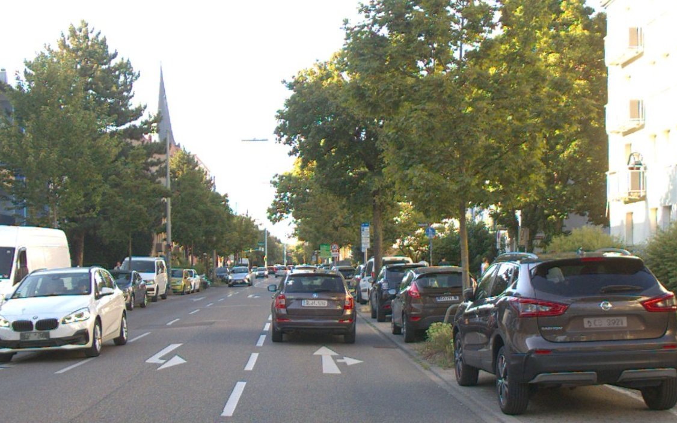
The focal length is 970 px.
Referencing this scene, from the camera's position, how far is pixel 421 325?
19.4 meters

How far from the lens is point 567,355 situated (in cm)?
936

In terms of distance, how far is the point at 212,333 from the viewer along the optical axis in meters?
21.8

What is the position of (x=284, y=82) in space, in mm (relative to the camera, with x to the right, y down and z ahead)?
(-1930, -4348, 34383)

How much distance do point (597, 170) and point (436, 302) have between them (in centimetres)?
3051

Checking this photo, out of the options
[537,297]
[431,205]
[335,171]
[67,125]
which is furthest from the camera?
[335,171]

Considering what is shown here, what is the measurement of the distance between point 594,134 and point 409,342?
28936mm

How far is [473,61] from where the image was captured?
17546mm

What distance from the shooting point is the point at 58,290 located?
1893 cm

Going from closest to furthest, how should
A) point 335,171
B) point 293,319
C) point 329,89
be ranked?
point 293,319 < point 329,89 < point 335,171

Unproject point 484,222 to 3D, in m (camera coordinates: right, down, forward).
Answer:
(8.98, 0.64, 59.97)

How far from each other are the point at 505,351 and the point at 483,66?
25.2 ft

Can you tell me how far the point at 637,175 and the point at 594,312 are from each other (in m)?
31.3

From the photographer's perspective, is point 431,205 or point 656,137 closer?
point 431,205

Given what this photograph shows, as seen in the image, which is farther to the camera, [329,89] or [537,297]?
[329,89]

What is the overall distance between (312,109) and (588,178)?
20435 mm

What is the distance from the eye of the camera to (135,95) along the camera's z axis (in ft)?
200

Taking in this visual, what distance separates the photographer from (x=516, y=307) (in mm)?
9699

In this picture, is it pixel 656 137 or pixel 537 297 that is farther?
pixel 656 137

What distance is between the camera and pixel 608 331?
9415mm

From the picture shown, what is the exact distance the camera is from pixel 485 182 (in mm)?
17733

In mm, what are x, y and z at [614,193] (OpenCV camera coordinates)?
(11560, -731, 41048)

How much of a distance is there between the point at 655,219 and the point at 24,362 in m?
28.7
